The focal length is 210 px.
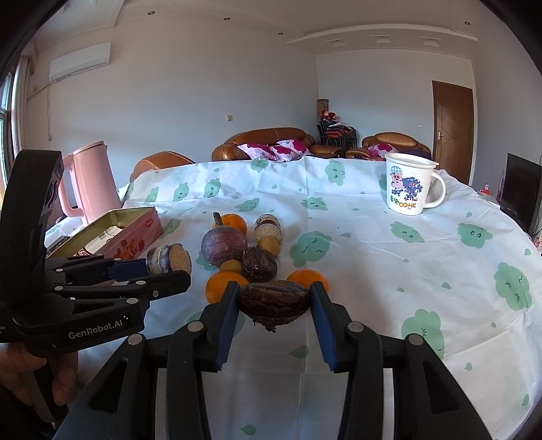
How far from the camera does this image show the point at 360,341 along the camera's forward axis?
0.207ft

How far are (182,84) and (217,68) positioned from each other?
0.65 meters

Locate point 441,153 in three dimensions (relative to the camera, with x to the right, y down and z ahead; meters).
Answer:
(3.230, -1.535, 2.801)

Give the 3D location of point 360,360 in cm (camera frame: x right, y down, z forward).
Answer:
(2.8, 4.1, 5.3)

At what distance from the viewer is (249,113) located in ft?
9.60

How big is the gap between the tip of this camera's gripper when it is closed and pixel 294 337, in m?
0.05

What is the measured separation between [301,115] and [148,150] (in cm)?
304.4

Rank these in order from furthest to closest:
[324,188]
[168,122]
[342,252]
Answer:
1. [168,122]
2. [324,188]
3. [342,252]

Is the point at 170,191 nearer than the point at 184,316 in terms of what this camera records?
No

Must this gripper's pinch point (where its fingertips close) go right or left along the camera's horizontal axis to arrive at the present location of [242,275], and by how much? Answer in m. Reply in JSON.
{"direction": "left", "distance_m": 0.030}

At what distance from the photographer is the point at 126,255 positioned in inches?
9.39

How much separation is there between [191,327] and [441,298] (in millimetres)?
213

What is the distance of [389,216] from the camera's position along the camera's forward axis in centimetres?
31.2

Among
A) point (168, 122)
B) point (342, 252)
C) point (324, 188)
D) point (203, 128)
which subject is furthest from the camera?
point (203, 128)

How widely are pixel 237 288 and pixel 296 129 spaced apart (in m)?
3.89

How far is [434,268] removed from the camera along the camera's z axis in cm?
18.5

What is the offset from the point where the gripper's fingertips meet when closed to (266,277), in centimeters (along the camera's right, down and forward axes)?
(-0.8, 0.4, 6.1)

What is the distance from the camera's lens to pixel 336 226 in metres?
0.29

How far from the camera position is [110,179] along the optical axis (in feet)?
1.41

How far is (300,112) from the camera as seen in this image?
370.7cm

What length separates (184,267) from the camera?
0.17m

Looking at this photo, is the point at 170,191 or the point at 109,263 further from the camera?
the point at 170,191

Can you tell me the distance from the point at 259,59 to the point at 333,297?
3955 millimetres

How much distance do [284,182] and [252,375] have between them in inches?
15.25

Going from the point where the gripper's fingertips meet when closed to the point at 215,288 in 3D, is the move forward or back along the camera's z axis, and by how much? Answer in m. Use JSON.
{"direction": "forward", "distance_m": 0.031}

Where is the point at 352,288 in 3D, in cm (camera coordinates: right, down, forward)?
(7.4, 5.2, 18.0)

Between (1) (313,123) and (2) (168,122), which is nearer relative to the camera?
(2) (168,122)
